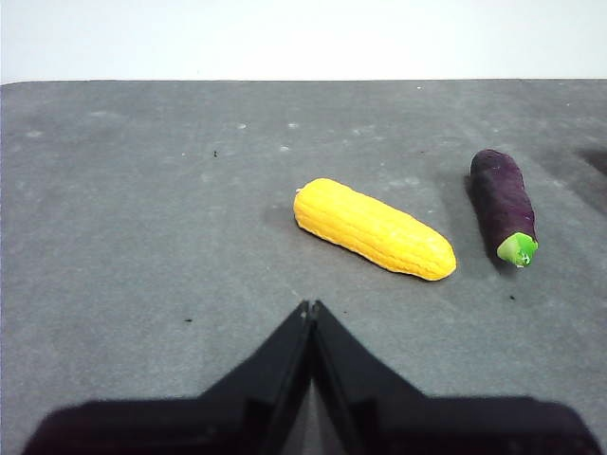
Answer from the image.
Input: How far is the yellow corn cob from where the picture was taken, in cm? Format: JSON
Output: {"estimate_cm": 32.0}
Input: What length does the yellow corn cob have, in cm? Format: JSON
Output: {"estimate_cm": 13.2}
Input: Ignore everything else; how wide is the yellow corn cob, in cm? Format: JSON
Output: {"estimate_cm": 4.2}
